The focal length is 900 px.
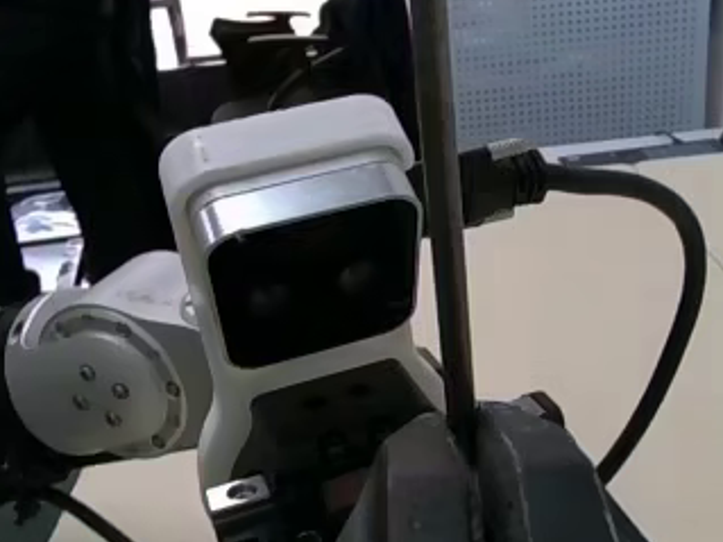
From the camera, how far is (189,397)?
267 mm

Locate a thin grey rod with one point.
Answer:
(431, 153)

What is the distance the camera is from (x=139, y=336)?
0.26 m

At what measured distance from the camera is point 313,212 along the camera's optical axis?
0.16 m

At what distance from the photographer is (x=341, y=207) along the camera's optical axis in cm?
15.8

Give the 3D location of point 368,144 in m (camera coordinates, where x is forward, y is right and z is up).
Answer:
(0.166, 0.001, 0.023)

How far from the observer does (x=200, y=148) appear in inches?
6.58

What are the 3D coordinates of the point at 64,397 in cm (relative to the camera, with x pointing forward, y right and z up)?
(27.1, -9.1, -3.9)

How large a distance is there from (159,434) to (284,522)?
0.10 m

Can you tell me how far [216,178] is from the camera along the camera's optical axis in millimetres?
162

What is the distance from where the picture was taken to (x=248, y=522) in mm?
176

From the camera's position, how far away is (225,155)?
0.16 meters

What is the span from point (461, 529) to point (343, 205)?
9.5cm

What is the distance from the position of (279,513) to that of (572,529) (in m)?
0.12
